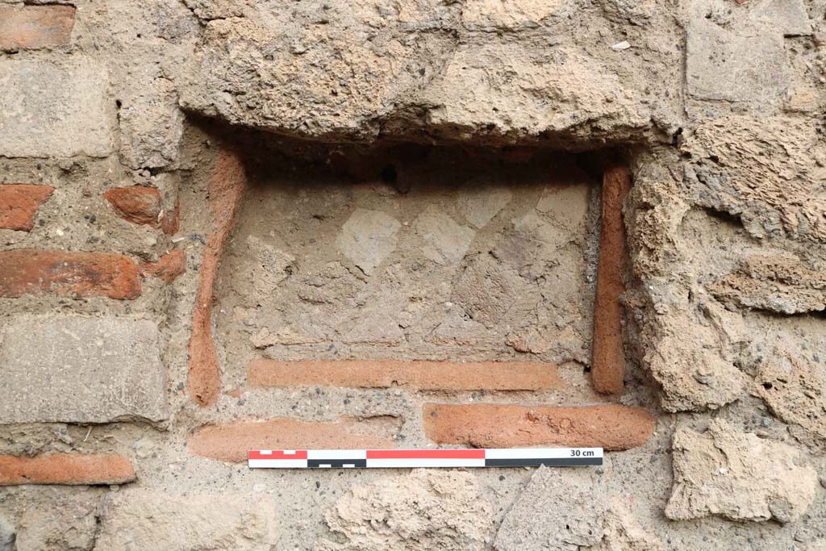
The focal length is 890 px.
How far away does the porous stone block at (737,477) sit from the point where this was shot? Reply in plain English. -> Somewhere near 70.1 cm.
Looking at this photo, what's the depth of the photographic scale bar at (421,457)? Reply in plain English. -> Close to 74.5 cm.
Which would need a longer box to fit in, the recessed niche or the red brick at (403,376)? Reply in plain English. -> I'd go with the recessed niche.
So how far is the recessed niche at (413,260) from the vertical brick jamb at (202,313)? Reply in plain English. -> My estimate is 19.2 cm.
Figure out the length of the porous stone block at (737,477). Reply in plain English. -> About 11.3 cm.
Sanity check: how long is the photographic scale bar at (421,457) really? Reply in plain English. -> I'd put the photographic scale bar at (421,457) at 29.5 cm.
